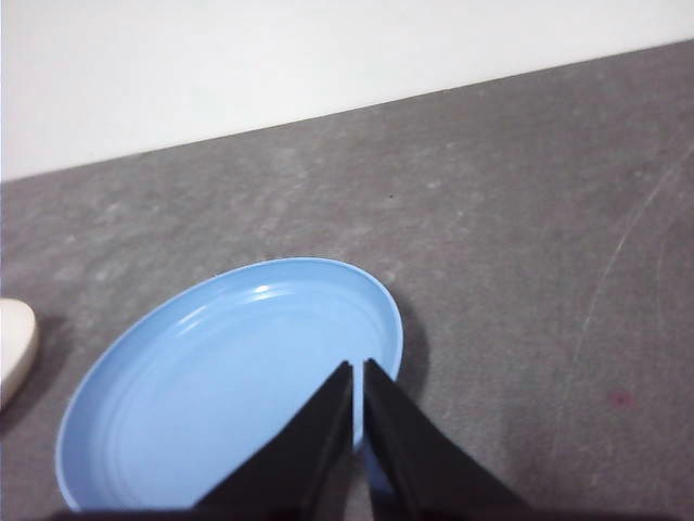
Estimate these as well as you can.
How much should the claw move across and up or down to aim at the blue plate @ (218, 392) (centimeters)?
Left 8.4 cm and down 11.1 cm

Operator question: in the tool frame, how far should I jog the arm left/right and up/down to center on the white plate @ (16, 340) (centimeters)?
Left 26.5 cm and down 12.5 cm

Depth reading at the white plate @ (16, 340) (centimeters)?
38.3 cm

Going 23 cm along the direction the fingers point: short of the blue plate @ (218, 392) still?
No

